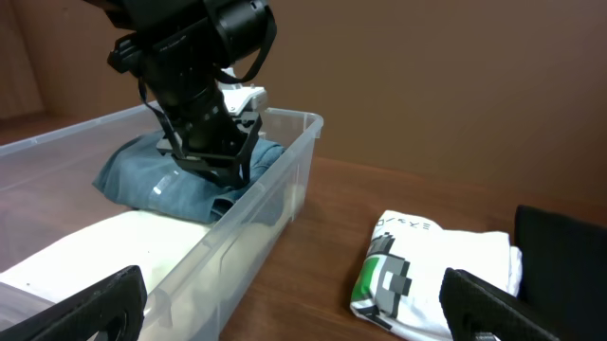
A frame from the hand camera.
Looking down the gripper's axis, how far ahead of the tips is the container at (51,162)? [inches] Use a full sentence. To be level with the container at (51,162), the gripper must still advance 9.5 in.
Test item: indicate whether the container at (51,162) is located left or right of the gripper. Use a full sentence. Relative to the end effector, the container at (51,162) falls on the left.
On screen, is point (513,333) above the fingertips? No.
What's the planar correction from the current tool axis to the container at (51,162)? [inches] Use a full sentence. Aligning the claw with the container at (51,162) in gripper coordinates takes 11.1 in to the left and 2.5 in down.
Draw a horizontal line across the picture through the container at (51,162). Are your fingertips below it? Yes.
